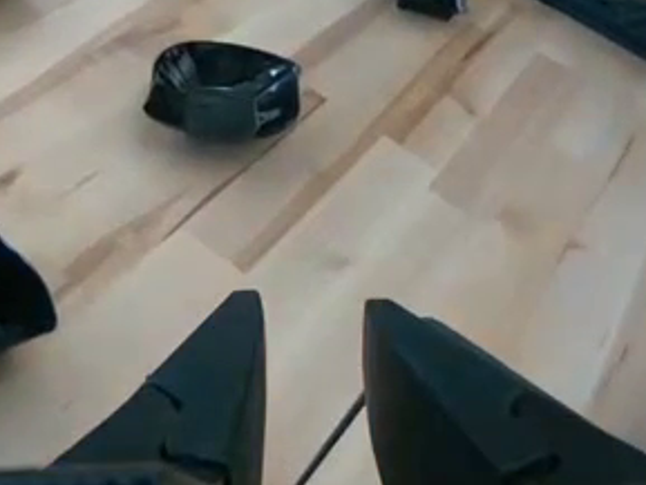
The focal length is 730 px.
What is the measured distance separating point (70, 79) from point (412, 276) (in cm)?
23.3

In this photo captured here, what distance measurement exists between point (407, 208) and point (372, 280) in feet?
0.211

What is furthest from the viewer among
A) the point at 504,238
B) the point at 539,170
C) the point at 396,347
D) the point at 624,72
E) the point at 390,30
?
the point at 624,72

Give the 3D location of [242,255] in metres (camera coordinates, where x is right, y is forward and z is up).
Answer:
(-0.043, 0.381, -0.007)

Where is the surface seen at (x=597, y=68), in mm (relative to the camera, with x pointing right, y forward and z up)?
(225, 611, 145)

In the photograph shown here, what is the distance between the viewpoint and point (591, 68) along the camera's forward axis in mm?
608

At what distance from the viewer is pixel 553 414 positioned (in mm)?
73

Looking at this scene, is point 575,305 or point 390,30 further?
point 390,30

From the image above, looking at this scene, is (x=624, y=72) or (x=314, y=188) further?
(x=624, y=72)

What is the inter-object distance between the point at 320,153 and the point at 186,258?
0.400 feet

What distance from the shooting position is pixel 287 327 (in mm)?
362

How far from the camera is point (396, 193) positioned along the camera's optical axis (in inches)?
17.56

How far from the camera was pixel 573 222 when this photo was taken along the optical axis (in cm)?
47.7

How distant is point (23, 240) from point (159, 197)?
0.076m

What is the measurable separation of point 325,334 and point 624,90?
1.234ft

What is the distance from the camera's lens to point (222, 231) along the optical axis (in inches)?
15.22

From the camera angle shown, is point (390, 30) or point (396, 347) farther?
point (390, 30)

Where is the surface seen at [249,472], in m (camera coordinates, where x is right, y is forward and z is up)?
(-0.008, 0.080, -0.025)

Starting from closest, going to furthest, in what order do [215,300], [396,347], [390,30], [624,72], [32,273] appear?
[396,347], [32,273], [215,300], [390,30], [624,72]

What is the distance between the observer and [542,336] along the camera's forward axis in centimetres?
40.9

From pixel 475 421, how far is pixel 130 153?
359 mm

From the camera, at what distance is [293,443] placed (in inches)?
12.81

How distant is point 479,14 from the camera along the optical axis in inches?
24.13
